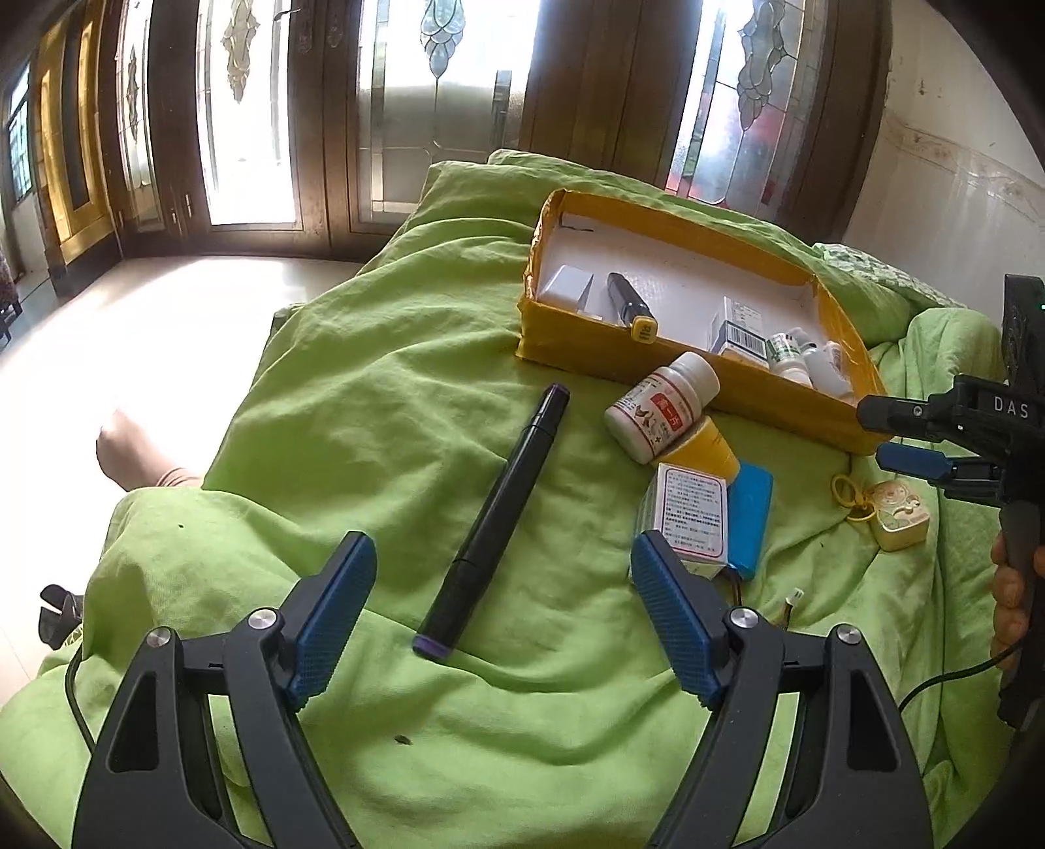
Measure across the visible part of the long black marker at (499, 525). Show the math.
Real size ≈ 1.5 cm
Opposite edges: (478, 514), (513, 532)
Size in pixels = √((513 − 478)² + (532 − 514)²) = 39 px
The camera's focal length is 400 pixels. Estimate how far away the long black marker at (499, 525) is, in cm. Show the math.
Distance = focal length × real size / size in pixels = 400 × 1.5 / 39 = 15.4 cm
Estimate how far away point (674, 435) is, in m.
0.188
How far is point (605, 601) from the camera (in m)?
0.155
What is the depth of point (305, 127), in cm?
90.6
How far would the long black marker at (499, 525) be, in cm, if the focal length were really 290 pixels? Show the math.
Distance = focal length × real size / size in pixels = 290 × 1.5 / 39 = 11.2 cm
